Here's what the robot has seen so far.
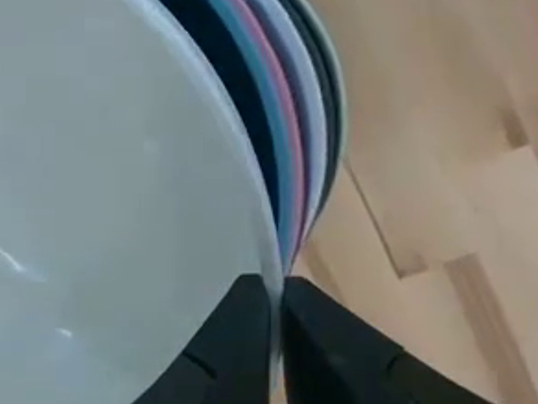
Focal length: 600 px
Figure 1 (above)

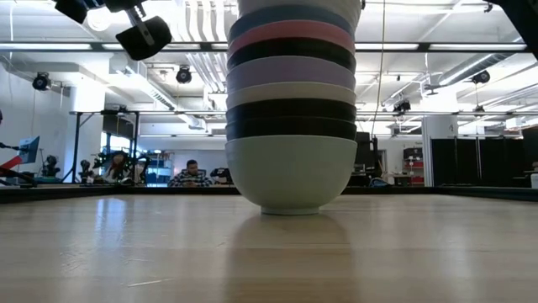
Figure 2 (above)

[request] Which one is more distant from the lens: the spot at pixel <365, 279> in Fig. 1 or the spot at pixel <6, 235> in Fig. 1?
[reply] spot at pixel <365, 279> in Fig. 1
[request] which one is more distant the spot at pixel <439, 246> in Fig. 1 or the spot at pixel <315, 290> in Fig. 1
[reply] spot at pixel <439, 246> in Fig. 1
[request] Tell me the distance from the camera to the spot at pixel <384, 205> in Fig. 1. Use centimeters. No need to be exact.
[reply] 33
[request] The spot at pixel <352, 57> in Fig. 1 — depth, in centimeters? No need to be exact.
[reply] 31
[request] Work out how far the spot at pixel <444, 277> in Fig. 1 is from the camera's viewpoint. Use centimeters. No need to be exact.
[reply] 33
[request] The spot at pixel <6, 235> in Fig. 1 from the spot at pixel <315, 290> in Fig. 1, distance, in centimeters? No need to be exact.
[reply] 9
